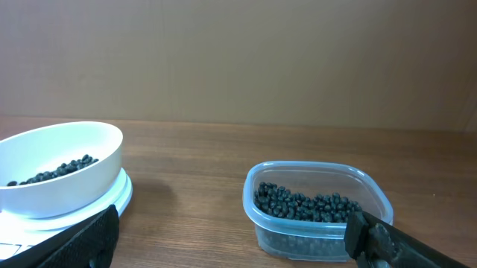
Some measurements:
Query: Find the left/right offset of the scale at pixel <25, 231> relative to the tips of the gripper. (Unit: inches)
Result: It comes to 9.9 in left.
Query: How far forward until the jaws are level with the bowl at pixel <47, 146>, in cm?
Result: Approx. 25.0 cm.
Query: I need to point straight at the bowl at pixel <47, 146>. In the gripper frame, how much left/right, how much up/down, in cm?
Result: It's 29.0 cm left and 9.8 cm down.
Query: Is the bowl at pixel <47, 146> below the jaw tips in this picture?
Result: No.
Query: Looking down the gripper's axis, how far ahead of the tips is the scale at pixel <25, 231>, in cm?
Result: 13.7 cm ahead.
